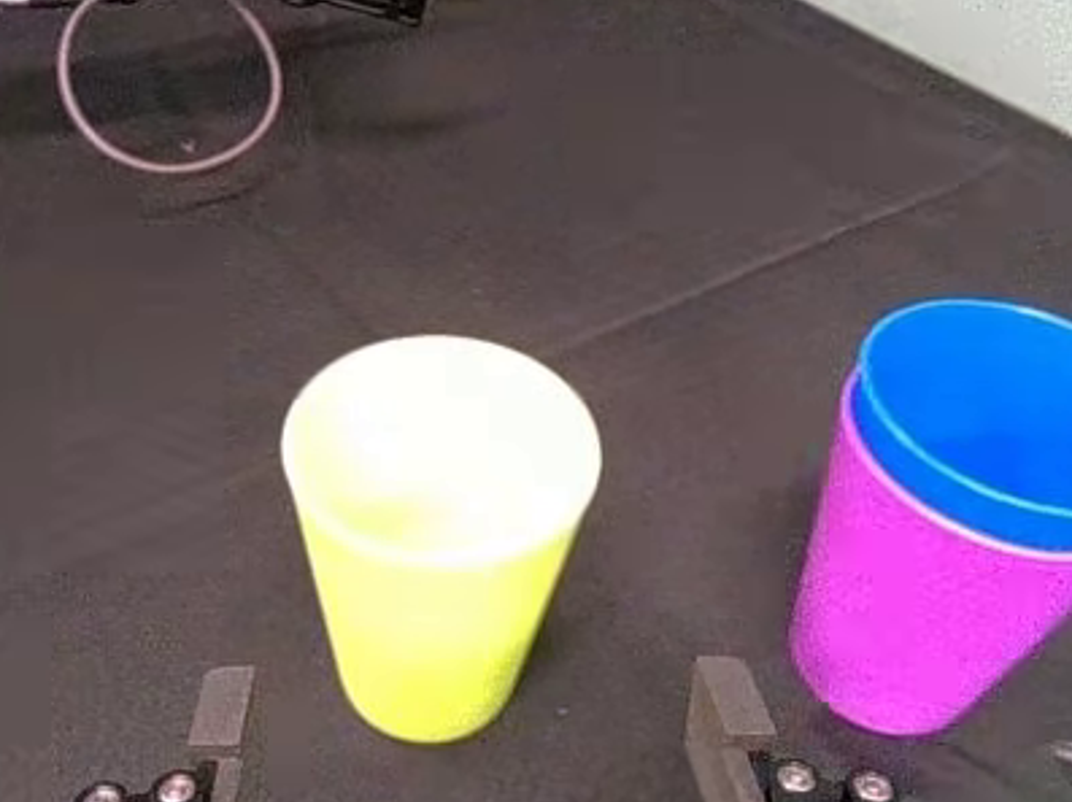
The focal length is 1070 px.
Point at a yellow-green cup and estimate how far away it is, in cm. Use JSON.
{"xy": [438, 522], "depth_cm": 25.6}
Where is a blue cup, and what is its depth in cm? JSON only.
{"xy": [1024, 417], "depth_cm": 24.4}
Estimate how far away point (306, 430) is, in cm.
21.8
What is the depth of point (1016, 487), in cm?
25.1
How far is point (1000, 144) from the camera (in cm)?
47.3
